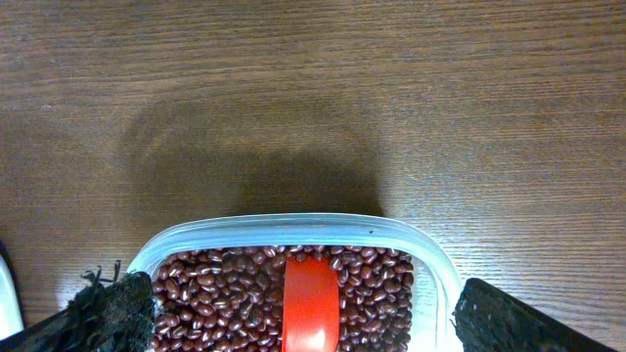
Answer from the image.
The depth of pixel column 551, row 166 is 199 mm.
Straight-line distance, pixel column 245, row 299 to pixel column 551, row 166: 203 mm.
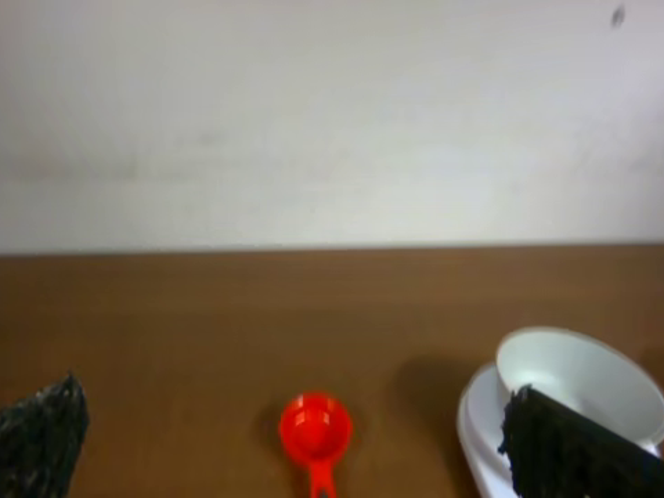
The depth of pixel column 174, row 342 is 485 mm.
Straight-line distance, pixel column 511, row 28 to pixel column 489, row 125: 124 mm.
